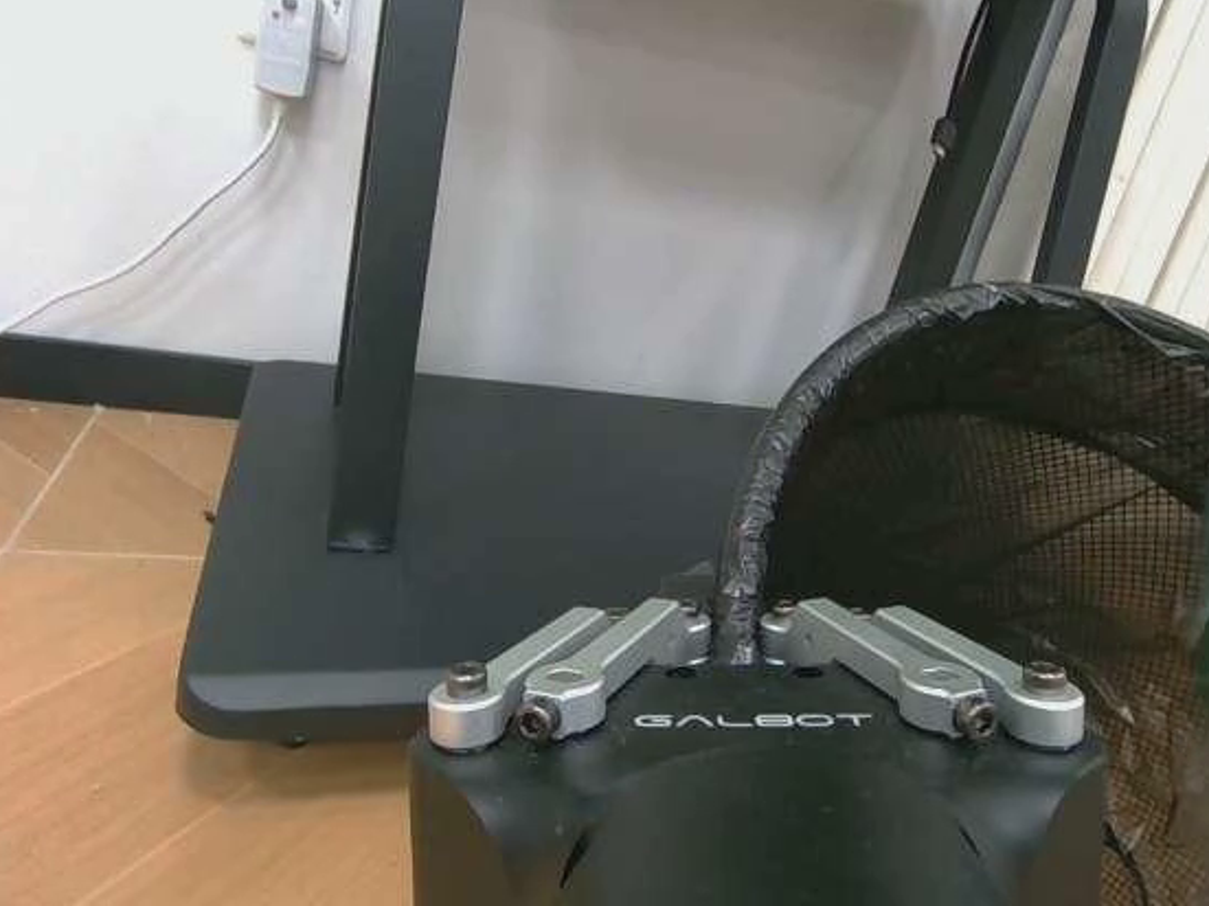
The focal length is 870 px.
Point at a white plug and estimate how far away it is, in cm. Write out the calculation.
Position in the image: (290, 16)
Edges: (257, 37), (317, 45)
Span in the image = sqrt((317 - 257)^2 + (45 - 37)^2) = 61 px
Actual span: about 4.8 cm
Distance = focal length * actual span / span in the image = 870 * 4.8 / 61 = 68.5 cm
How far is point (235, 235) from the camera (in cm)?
77.1
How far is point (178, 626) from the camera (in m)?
0.575
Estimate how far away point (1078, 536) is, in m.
0.265
